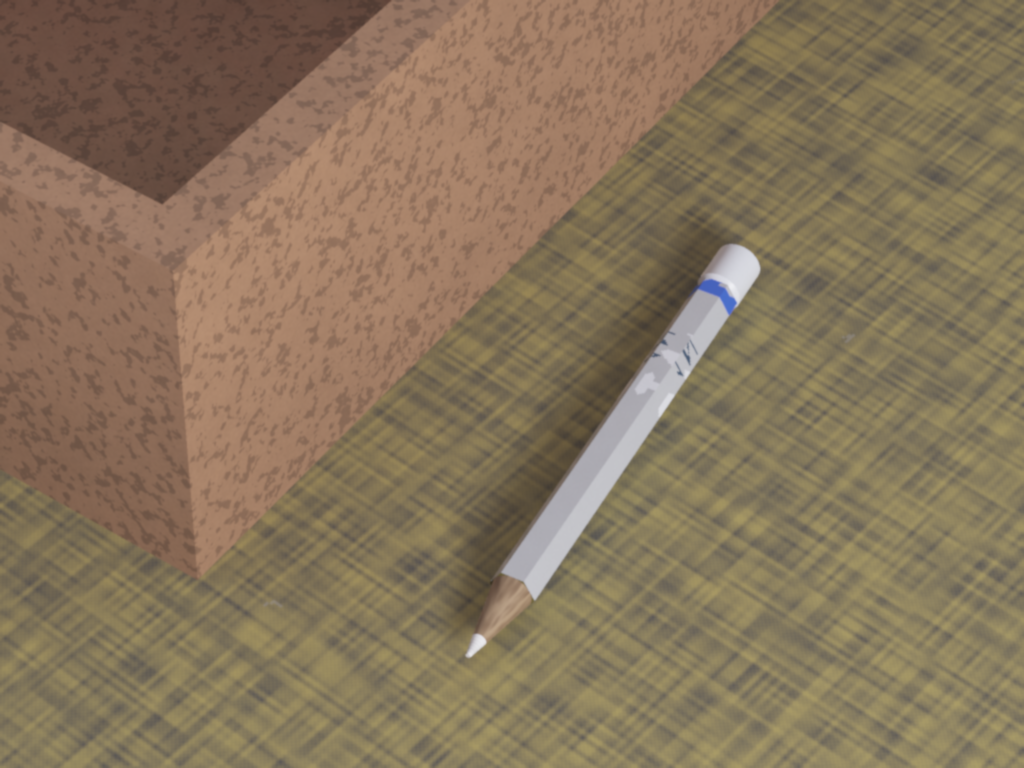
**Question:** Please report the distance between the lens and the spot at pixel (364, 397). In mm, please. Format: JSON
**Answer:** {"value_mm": 635}

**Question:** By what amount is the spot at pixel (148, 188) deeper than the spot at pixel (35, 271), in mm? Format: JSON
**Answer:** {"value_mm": 94}

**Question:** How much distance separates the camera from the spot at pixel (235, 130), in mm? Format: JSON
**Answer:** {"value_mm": 686}

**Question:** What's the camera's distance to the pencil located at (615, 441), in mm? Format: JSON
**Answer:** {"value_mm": 623}

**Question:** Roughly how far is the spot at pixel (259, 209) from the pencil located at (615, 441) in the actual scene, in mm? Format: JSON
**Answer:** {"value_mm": 88}

